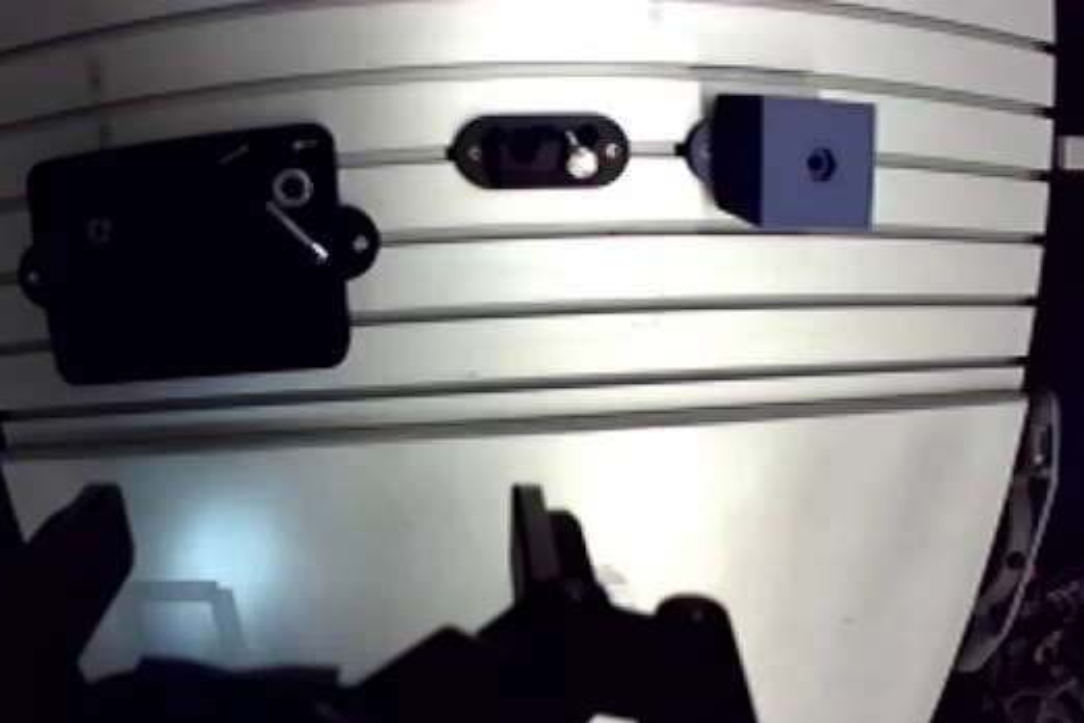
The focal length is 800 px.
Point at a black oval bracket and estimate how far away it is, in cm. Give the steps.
Pixel: (530, 150)
Opposite edges: (449, 151), (628, 151)
Size in the image = 628 - 449 = 179 px
Real size: about 10.6 cm
Distance from the camera = focal length * real size / size in the image = 800 * 10.6 / 179 = 47.4 cm
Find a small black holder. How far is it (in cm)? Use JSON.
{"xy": [196, 254], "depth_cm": 46.3}
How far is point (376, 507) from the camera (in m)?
0.53
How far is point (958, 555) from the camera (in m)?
0.58
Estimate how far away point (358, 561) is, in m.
0.55
